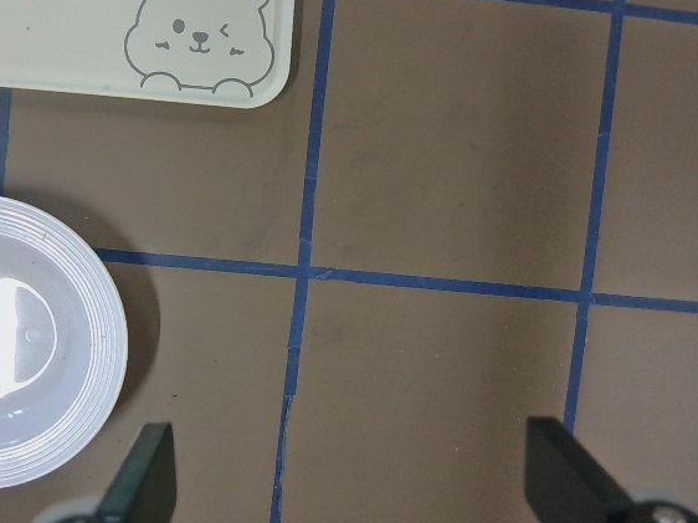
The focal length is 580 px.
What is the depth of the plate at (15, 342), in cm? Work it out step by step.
Actual size ≈ 21.8 cm
Edge pixels: (15, 201), (15, 483)
Size in the image = 483 - 201 = 282 px
Depth = focal length · actual size / size in the image = 580 · 21.8 / 282 = 44.8 cm
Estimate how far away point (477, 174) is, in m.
0.473
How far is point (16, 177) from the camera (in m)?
0.454
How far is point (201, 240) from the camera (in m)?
0.465
